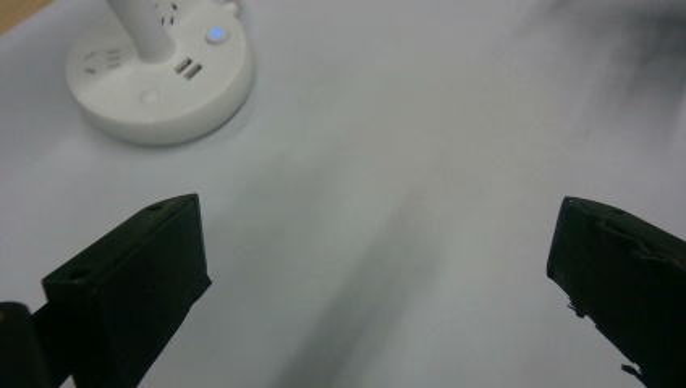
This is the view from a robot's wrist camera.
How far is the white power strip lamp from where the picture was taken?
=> 22.2 cm from the camera.
